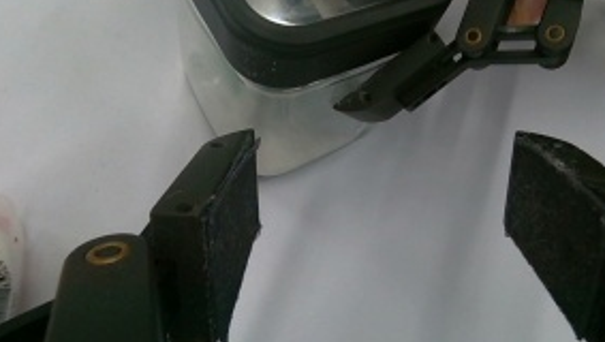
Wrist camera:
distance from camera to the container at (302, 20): 13 cm.
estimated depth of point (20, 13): 20 cm.
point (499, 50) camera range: 14 cm.
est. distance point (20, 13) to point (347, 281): 18 cm.
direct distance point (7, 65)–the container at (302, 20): 14 cm.
